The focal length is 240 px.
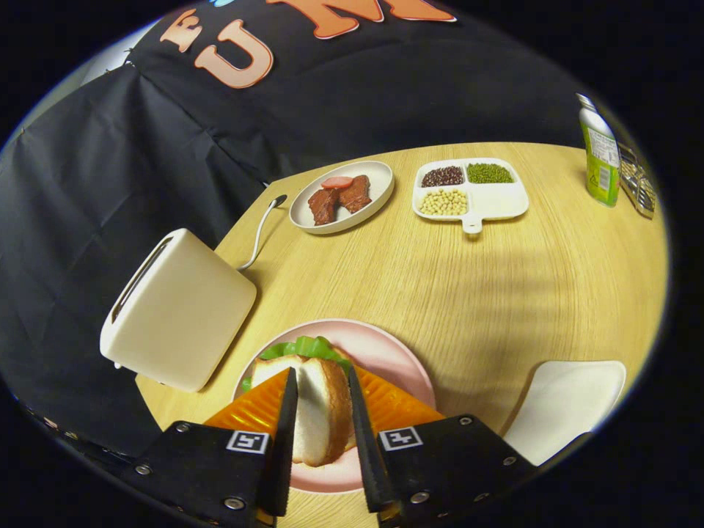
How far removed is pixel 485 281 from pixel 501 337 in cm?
6.7

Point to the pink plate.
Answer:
[390, 359]

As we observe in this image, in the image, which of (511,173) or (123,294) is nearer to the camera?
(123,294)

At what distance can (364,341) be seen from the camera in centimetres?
20.6

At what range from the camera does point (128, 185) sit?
56.3cm

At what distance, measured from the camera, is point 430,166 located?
0.371m

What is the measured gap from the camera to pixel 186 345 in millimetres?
233

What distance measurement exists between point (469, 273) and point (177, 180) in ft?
3.478

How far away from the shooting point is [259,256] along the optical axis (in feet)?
1.431

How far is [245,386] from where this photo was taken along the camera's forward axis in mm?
194

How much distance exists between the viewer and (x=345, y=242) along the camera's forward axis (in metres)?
0.353

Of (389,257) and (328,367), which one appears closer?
(328,367)

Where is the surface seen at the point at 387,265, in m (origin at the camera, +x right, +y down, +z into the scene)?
(0.043, 0.002, 0.290)

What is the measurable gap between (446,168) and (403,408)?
1.284 ft

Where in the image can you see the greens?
(304,347)

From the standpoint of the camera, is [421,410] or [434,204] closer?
[421,410]

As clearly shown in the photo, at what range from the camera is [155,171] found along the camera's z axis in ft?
2.151

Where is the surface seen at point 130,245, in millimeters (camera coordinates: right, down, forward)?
(-794, -93, 599)

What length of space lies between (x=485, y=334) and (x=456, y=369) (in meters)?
0.043
